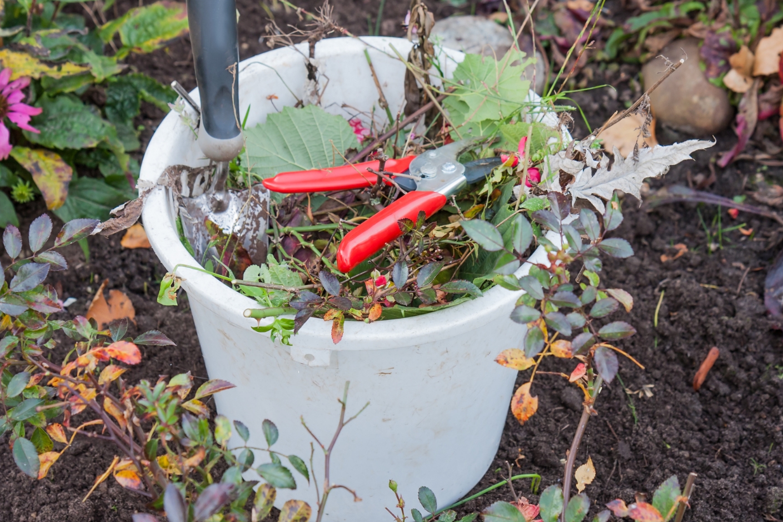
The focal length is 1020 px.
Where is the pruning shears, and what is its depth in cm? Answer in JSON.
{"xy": [415, 200], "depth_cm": 67.4}
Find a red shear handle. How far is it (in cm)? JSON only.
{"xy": [334, 177], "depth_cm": 71.8}
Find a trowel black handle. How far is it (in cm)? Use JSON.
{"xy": [214, 44], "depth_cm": 67.6}
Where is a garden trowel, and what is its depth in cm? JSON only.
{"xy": [218, 113], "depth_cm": 70.9}
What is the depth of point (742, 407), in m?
0.923
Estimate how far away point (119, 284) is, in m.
1.008
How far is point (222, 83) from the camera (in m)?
0.696
